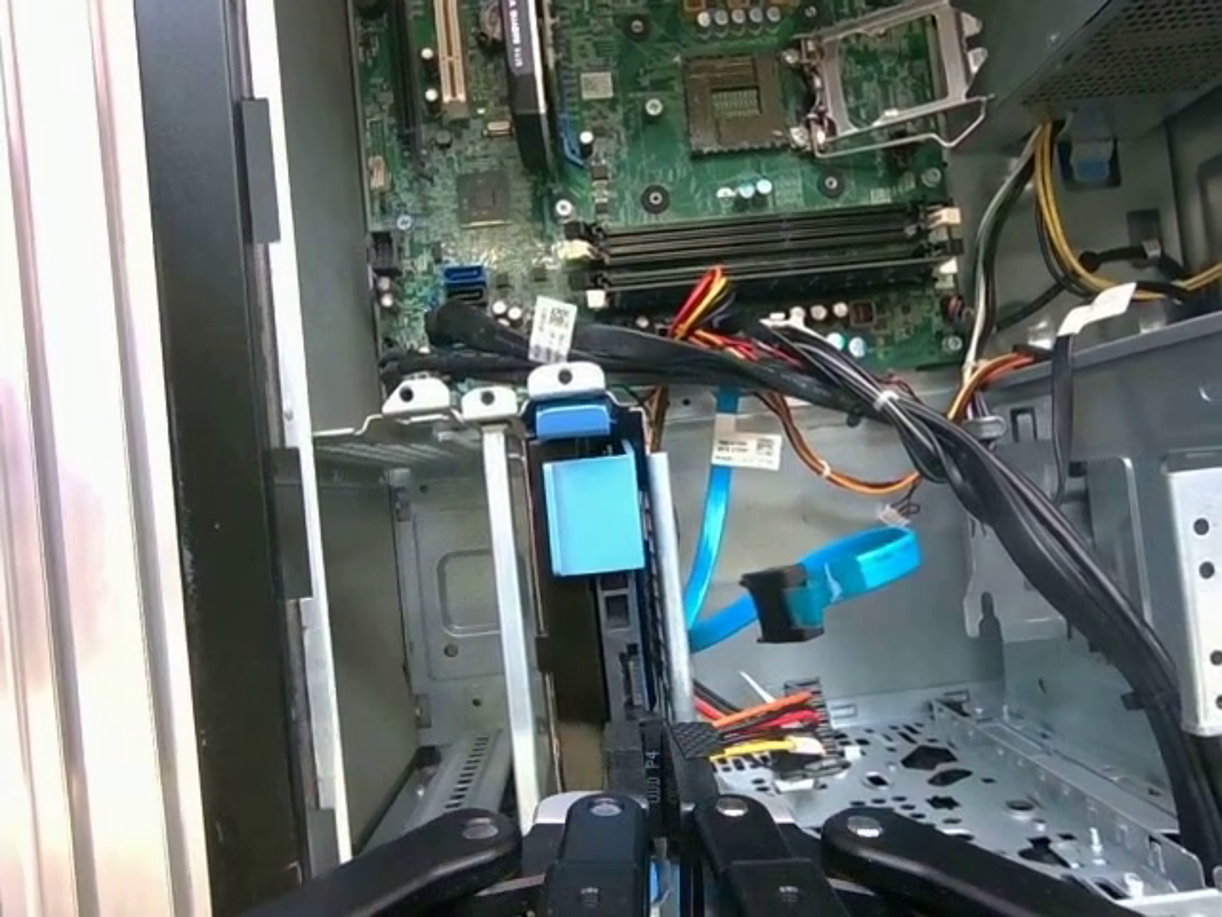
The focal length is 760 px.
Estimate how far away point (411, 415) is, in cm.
17.6
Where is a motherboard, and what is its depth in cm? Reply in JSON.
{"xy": [587, 153], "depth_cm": 31.5}
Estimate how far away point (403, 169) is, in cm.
31.5
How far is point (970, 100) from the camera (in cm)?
29.6
